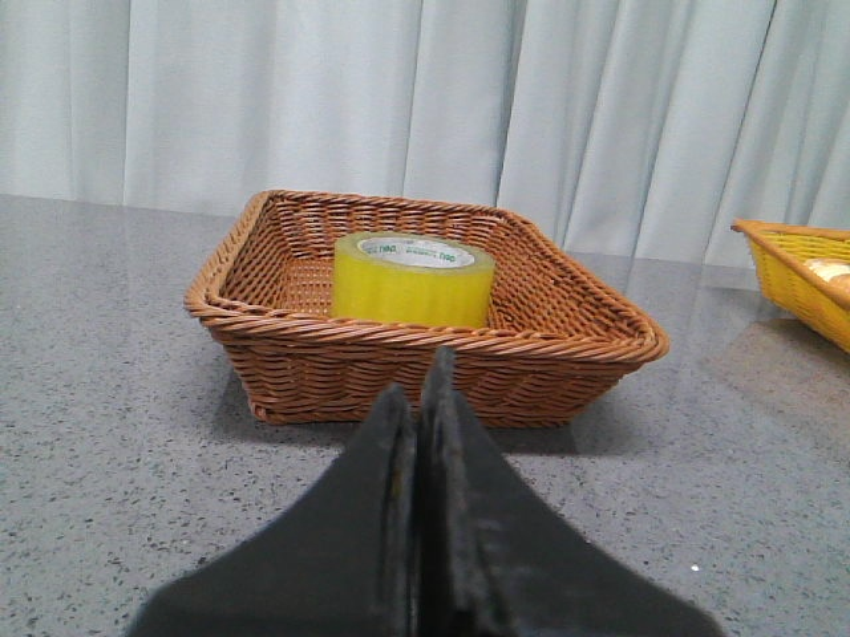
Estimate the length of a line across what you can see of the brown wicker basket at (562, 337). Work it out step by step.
Actual size ~ 24.1 cm
Opposite edges: (186, 305), (644, 313)
Size in the image = sqrt((644 - 186)**2 + (313 - 305)**2) = 458 px
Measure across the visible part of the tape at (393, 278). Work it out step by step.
Actual size ~ 10.3 cm
Opposite edges: (334, 272), (490, 285)
Size in the image = sqrt((490 - 334)**2 + (285 - 272)**2) = 157 px
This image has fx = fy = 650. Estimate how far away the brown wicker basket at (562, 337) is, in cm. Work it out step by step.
Distance from the camera = focal length * actual size / size in the image = 650 * 24.1 / 458 = 34.2 cm
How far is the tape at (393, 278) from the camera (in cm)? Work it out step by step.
Distance from the camera = focal length * actual size / size in the image = 650 * 10.3 / 157 = 42.6 cm
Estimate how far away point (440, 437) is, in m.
0.10
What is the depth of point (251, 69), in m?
0.72
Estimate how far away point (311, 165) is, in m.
0.76
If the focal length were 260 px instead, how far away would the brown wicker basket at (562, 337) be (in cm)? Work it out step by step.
Distance from the camera = focal length * actual size / size in the image = 260 * 24.1 / 458 = 13.7 cm
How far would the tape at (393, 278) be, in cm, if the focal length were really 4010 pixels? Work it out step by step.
Distance from the camera = focal length * actual size / size in the image = 4010 * 10.3 / 157 = 263.1 cm
